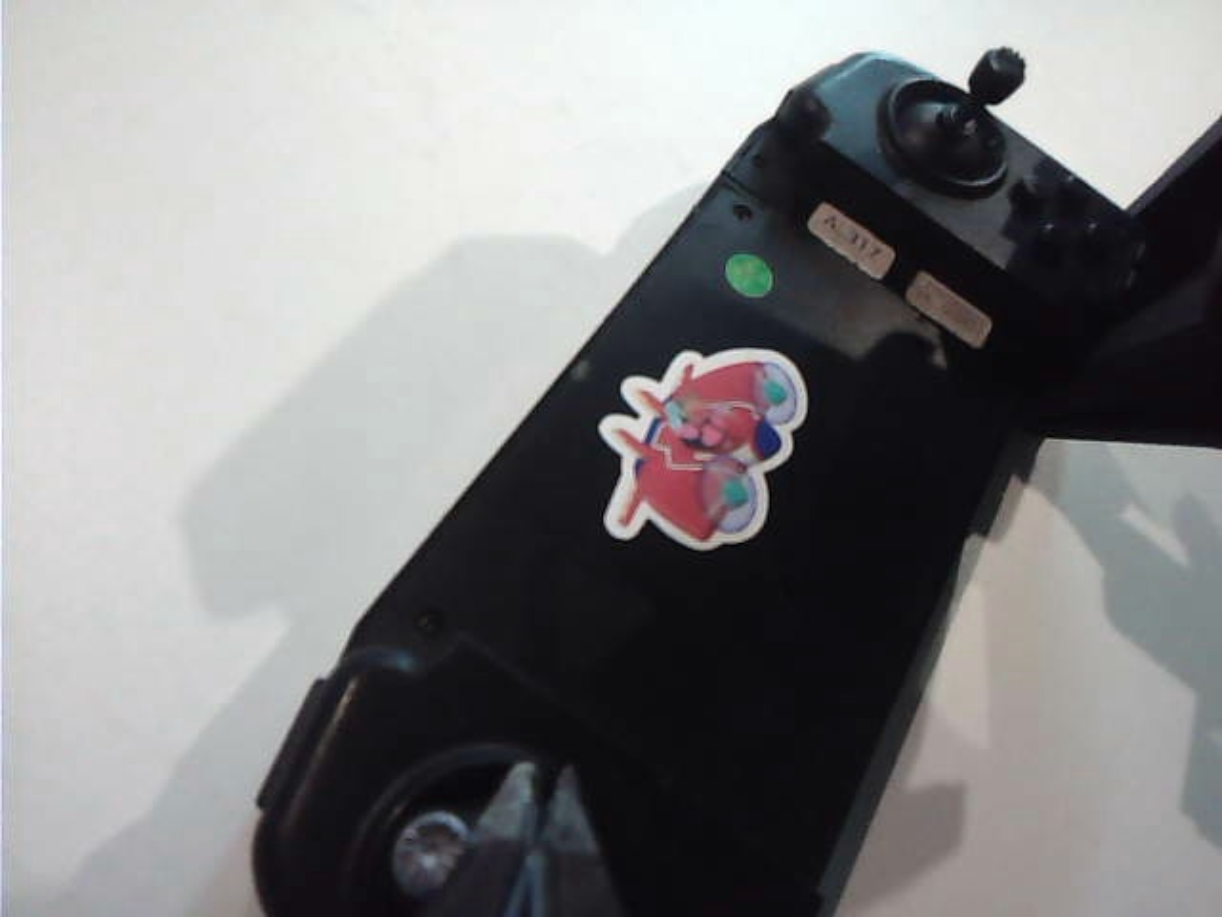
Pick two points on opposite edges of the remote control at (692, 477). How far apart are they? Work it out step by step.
True size ≈ 8.7 cm
Edges: (562, 373), (930, 668)
Apparent size = √((930 − 562)² + (668 − 373)²) = 472 px
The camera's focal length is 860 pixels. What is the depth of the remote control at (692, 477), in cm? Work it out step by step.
Depth = focal length × true size / apparent size = 860 × 8.7 / 472 = 15.9 cm
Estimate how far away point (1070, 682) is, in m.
0.203
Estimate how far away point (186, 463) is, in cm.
15.3
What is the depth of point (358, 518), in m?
0.160
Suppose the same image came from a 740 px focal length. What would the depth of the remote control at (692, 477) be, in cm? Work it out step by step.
Depth = focal length × true size / apparent size = 740 × 8.7 / 472 = 13.6 cm
